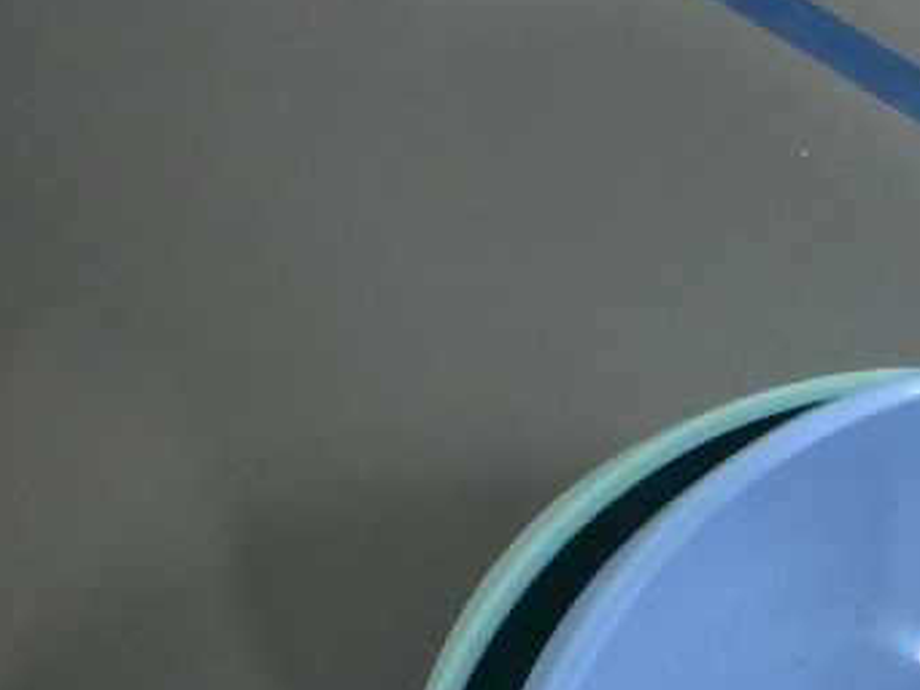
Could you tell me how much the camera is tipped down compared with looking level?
81°.

